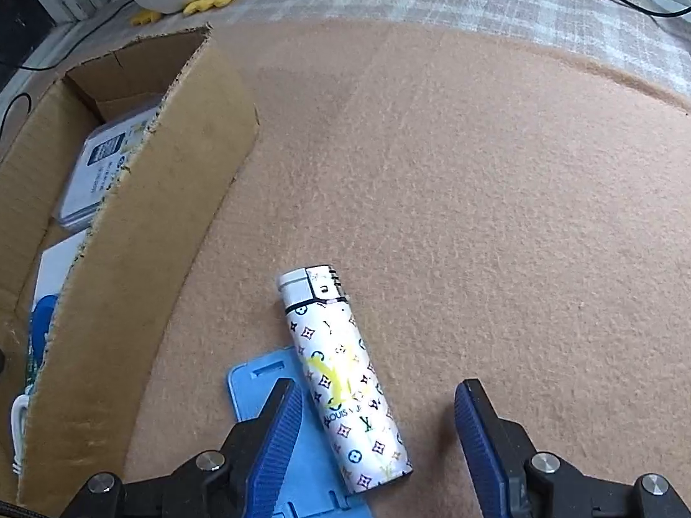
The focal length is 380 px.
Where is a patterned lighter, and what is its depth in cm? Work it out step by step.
Position in the image: (348, 400)
Opposite edges: (310, 388), (372, 363)
Span in pixels = √((372 - 310)² + (388 - 363)²) = 67 px
True span ≈ 2.2 cm
Distance = focal length × true span / span in pixels = 380 × 2.2 / 67 = 12.5 cm
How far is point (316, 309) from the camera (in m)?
0.13
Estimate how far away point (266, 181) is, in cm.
17.2
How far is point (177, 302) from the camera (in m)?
0.16
